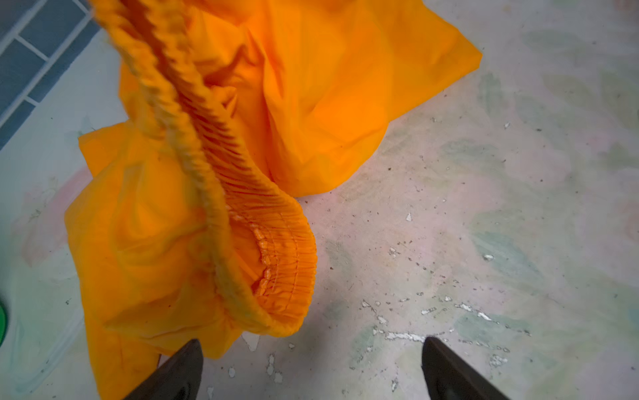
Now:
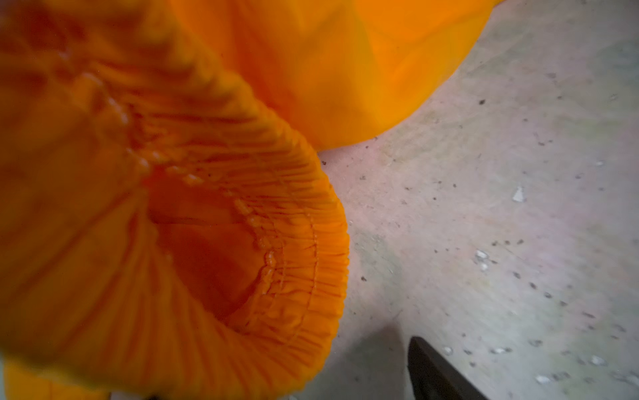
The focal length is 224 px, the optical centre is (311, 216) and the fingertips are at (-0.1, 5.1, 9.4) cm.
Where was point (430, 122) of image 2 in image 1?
[364, 179]
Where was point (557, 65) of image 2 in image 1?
[423, 151]
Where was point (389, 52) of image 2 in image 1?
[336, 150]
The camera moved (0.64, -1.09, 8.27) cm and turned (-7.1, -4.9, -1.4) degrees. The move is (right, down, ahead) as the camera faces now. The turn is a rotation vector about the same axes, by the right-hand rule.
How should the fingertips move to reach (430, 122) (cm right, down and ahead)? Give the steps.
In image 1: (364, 179)
Lens distortion: small
Without the rotation = (364, 179) rotated by (7.1, 4.9, 1.4) degrees = (388, 150)
Shift in x = 388 - 430 = -42 px
Pixels from centre = 388 - 311 = 77 px
Depth = (focal length × move right - pixels from centre × move ahead) / shift = (224 × 0.64 - 77 × 8.27) / (-42) = (143.36 - 636.79) / (-42) = -493.43 / (-42) = 11.7 cm
Right of the camera ≈ 6.2 cm
Down from the camera ≈ -4.6 cm
Offset = (right, down, depth) - fingertips = (6.2, -4.6, 11.7) - (-0.1, 5.1, 9.4) = (6.3, -9.7, 2.3) cm
Would closing now pinch that exact spot? no
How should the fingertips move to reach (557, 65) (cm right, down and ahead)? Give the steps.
In image 1: (423, 151)
Lens distortion: small
Without the rotation = (423, 151) rotated by (7.1, 4.9, 1.4) degrees = (456, 119)
Shift in x = 456 - 557 = -101 px
Pixels from centre = 456 - 311 = 145 px
Depth = (focal length × move right - pixels from centre × move ahead) / shift = (224 × 0.64 - 145 × 8.27) / (-101) = (143.36 - 1199.15) / (-101) = -1055.79 / (-101) = 10.5 cm
Right of the camera ≈ 11.5 cm
Down from the camera ≈ -6.6 cm
Offset = (right, down, depth) - fingertips = (11.5, -6.6, 10.5) - (-0.1, 5.1, 9.4) = (11.6, -11.7, 1.1) cm
Would closing now pinch that exact spot? no
